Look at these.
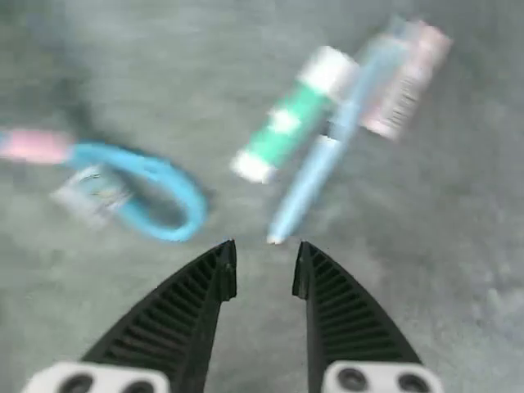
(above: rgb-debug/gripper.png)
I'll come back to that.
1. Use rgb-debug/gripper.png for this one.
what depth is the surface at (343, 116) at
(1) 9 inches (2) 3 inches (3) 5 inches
(1) 9 inches
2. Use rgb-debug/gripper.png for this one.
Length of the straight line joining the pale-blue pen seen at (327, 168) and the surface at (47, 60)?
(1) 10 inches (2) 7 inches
(2) 7 inches
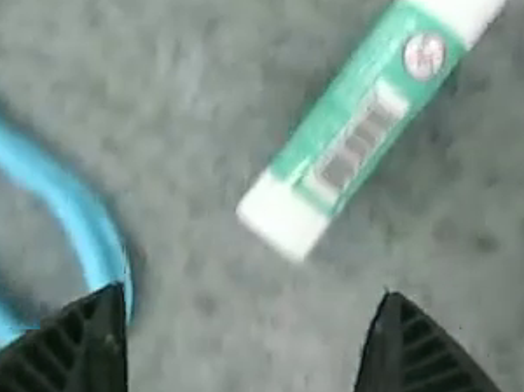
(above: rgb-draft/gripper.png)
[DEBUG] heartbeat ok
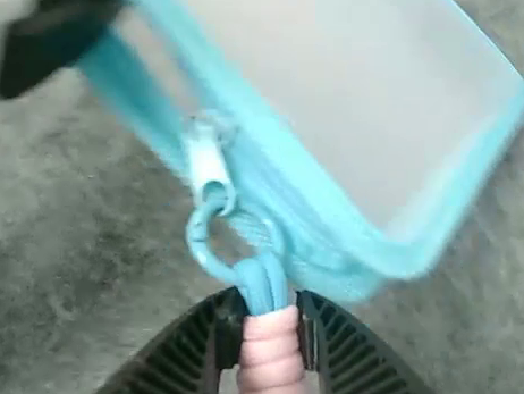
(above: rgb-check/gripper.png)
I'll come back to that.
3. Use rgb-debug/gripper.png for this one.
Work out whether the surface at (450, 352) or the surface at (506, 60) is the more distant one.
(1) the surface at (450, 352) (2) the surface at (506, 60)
(1) the surface at (450, 352)
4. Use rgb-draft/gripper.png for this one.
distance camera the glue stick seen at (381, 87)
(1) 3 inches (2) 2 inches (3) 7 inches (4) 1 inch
(3) 7 inches
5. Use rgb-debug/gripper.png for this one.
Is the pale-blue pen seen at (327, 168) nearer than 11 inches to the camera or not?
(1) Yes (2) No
(1) Yes
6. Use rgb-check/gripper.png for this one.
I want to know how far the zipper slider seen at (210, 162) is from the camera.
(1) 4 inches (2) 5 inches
(2) 5 inches
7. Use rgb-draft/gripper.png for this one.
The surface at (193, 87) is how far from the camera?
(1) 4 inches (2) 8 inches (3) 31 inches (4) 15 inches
(2) 8 inches
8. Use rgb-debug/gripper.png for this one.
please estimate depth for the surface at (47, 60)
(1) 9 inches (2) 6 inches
(1) 9 inches
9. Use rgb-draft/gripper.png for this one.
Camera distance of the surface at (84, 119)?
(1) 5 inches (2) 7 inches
(2) 7 inches
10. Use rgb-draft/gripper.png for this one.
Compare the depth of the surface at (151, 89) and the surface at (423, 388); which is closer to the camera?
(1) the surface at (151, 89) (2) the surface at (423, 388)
(2) the surface at (423, 388)
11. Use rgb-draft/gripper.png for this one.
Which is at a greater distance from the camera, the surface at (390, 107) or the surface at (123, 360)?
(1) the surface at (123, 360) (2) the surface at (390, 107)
(2) the surface at (390, 107)
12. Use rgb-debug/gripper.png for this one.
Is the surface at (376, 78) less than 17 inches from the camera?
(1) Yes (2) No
(1) Yes
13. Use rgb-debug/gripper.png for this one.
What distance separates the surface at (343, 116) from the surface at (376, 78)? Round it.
1 inch
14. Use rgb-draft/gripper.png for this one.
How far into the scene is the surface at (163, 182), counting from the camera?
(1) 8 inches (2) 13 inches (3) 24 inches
(1) 8 inches
